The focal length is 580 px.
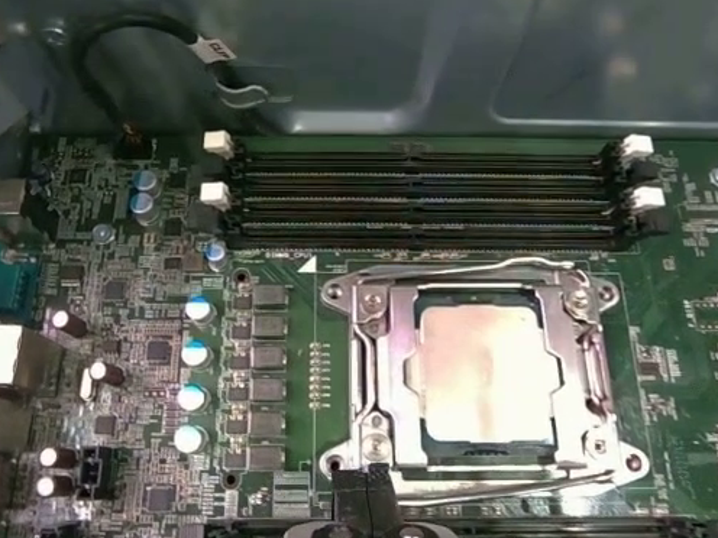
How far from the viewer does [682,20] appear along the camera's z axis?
0.171m

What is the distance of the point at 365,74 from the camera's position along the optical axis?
192mm

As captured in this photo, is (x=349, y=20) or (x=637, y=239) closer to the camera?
(x=349, y=20)

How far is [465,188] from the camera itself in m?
0.209

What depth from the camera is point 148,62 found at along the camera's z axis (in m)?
0.177

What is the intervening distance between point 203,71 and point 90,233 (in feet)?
0.228

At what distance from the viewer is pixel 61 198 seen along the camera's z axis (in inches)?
7.94

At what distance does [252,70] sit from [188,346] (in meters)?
0.092

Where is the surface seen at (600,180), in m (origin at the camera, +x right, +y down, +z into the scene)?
(0.088, -0.033, 0.214)

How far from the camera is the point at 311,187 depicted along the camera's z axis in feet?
0.673

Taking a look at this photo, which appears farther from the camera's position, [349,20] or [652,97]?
[652,97]

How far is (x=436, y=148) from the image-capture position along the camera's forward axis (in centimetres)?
21.7

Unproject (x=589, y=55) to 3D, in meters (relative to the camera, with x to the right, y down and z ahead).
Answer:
(0.073, -0.068, 0.185)

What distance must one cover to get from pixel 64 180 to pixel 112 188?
0.018 m

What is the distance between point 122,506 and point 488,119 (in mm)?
180

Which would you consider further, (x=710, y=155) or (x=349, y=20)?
(x=710, y=155)

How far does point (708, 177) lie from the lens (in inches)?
8.77

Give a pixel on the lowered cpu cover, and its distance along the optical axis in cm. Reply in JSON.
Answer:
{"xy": [589, 376], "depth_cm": 18.8}
